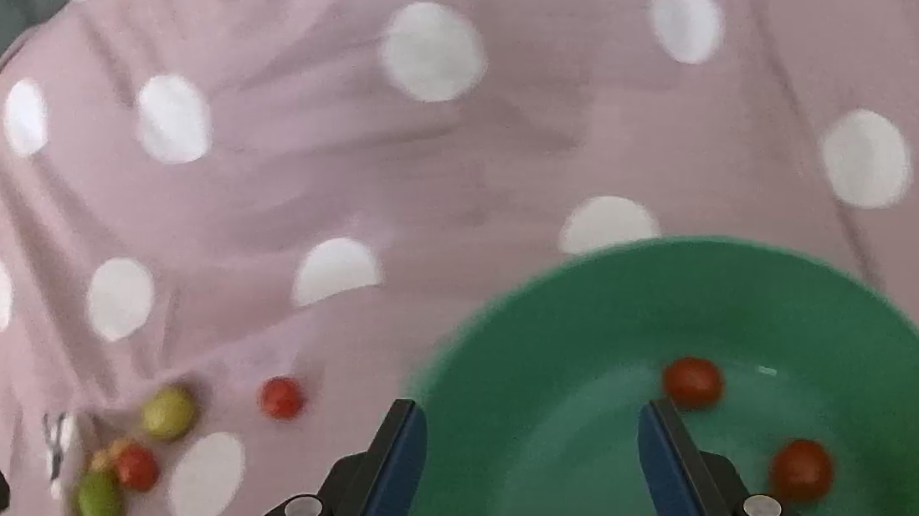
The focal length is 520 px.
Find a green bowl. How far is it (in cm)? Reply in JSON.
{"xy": [536, 391], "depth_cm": 23.9}
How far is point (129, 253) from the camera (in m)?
0.333
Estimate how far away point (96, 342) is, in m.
0.302
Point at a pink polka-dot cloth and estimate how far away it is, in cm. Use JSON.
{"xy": [462, 33], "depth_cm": 31.6}
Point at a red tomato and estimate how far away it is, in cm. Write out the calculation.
Position in the image: (695, 384)
Edges: (693, 357), (693, 409)
Size in pixels = 409 - 357 = 52 px
Physical size ≈ 2.5 cm
Distance from the camera = focal length × physical size / size in pixels = 520 × 2.5 / 52 = 25.0 cm
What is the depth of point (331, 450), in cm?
26.2
